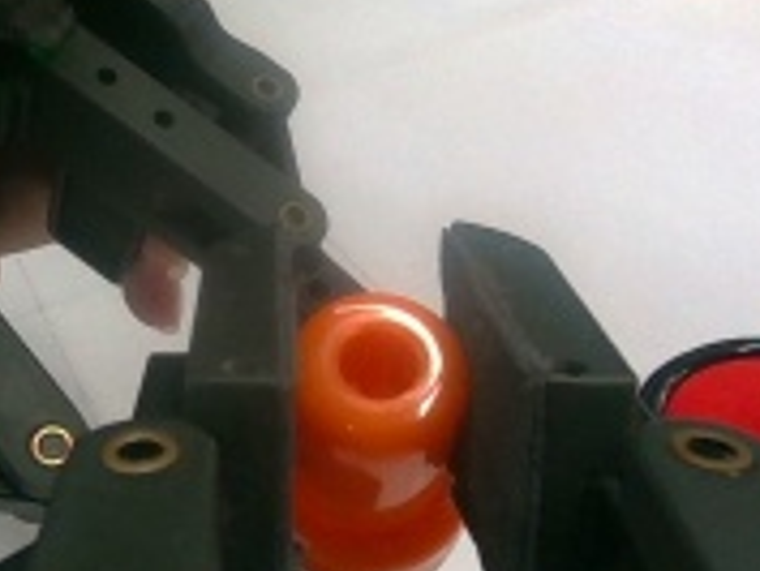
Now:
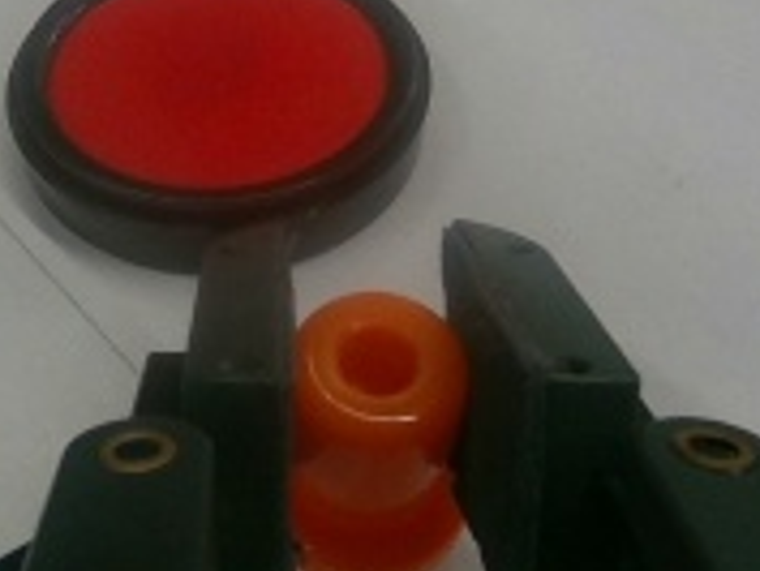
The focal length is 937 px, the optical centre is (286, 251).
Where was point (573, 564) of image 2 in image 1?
on the gripper
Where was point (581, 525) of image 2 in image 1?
on the gripper
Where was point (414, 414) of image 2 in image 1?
moved
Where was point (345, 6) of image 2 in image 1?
out of view
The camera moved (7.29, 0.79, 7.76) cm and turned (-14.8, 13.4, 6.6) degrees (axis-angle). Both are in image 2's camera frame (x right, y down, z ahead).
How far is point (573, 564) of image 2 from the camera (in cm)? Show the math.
In image 1: it moves with the camera, so can't triangulate
Depth by eye ≈ 7.5 cm
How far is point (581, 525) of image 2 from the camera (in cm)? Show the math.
In image 1: it moves with the camera, so can't triangulate
Depth by eye ≈ 7.5 cm
